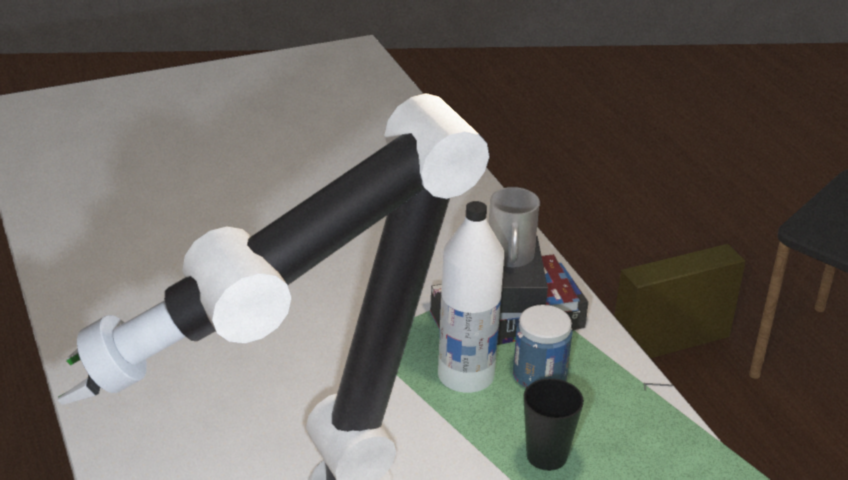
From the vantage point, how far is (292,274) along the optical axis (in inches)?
54.90

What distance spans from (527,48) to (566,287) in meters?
2.970

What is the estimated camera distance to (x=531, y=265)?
2022mm

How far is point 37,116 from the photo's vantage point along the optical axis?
8.539 ft

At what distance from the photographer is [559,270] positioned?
209.8cm

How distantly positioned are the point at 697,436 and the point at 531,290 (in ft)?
1.077

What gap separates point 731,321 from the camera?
11.460 ft

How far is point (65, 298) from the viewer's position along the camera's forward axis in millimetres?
2124

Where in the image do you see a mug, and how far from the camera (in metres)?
[515,224], 1.959 metres

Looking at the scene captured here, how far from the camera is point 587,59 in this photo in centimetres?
485.4

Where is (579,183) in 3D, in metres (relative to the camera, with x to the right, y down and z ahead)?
(0.500, -0.182, 4.146)

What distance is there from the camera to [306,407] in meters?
1.927

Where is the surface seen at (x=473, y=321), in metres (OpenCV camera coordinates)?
(0.072, 0.119, 1.883)

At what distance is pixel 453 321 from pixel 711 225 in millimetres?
2248

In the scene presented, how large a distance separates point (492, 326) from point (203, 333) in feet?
2.041

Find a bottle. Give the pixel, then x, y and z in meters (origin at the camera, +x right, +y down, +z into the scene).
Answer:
(470, 303), at (0.067, 0.092, 1.864)

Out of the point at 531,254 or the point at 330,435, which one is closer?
the point at 330,435

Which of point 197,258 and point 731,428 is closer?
point 197,258

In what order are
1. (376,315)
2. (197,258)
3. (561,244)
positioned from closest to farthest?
(197,258) → (376,315) → (561,244)
